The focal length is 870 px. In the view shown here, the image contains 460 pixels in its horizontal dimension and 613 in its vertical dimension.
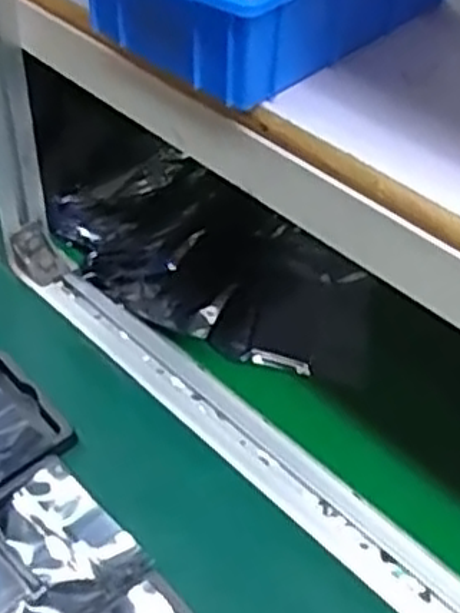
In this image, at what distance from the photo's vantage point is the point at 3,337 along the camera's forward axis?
613 millimetres

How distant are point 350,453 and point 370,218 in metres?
0.236

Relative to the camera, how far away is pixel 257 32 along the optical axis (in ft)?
1.289

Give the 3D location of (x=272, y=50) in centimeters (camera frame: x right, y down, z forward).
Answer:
(2.0, -12.1, 41.0)

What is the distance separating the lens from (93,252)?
65.8cm

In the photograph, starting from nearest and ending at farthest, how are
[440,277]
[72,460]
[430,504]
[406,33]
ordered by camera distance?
[440,277], [406,33], [72,460], [430,504]

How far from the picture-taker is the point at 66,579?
48.4 cm

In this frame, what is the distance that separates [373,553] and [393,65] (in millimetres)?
279

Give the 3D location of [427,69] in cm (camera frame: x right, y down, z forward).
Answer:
(10.6, -12.8, 47.3)

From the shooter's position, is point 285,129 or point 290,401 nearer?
point 285,129

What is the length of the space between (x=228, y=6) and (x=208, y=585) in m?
0.322

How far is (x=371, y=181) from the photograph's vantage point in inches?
15.69

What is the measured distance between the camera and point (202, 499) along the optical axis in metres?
0.533

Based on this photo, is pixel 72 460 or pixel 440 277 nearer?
pixel 440 277

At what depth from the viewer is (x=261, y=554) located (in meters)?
0.515

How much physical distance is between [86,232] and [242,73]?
0.921 ft

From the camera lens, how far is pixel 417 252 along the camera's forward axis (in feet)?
1.348

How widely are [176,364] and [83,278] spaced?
0.108m

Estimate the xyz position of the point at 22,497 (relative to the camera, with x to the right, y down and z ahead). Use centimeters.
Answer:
(-12.5, 11.4, 52.2)

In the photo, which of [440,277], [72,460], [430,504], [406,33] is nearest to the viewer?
[440,277]

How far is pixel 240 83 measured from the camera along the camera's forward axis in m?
0.413

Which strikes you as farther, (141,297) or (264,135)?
(141,297)

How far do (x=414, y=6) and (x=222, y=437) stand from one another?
0.288 metres
